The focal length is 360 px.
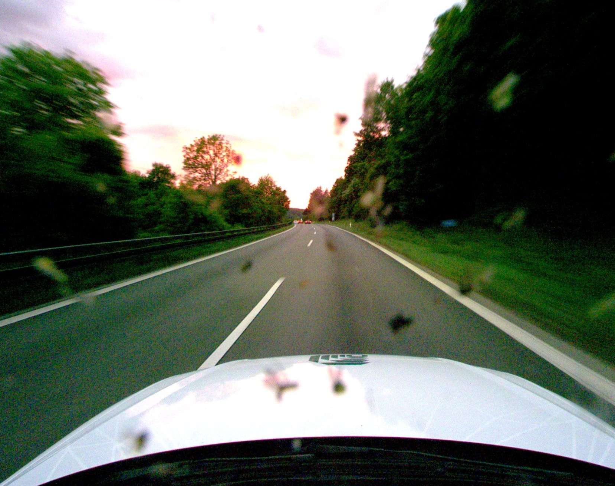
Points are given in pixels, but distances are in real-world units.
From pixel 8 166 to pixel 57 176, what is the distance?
1738 mm

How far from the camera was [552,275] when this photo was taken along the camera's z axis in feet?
23.9

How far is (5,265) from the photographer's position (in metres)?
7.92

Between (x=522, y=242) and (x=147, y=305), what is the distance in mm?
10018

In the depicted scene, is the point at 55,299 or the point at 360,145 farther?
the point at 360,145

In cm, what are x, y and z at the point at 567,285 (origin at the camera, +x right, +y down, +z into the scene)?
(460, 74, 610)

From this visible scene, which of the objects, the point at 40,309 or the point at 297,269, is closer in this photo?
the point at 40,309

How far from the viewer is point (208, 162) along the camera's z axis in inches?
2390

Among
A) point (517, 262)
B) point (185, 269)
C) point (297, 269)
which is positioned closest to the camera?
point (517, 262)

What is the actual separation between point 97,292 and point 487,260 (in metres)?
9.60

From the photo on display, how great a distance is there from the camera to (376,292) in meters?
7.38

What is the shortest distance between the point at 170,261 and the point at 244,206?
4939 centimetres

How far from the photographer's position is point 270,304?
652cm

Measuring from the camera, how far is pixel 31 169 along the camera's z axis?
40.1 ft

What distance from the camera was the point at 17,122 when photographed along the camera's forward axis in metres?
12.5

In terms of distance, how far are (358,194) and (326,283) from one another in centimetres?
7213

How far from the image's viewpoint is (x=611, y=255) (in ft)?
25.7

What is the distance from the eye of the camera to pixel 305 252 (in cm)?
1660

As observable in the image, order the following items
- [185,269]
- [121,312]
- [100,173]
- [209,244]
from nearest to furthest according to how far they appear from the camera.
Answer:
[121,312] → [185,269] → [100,173] → [209,244]

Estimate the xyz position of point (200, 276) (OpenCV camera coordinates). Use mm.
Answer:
(-2841, 861, 10002)

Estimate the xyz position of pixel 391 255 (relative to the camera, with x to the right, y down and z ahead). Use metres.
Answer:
(3.42, 0.49, 14.34)

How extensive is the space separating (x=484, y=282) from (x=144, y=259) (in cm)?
1025

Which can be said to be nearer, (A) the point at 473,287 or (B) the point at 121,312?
(B) the point at 121,312
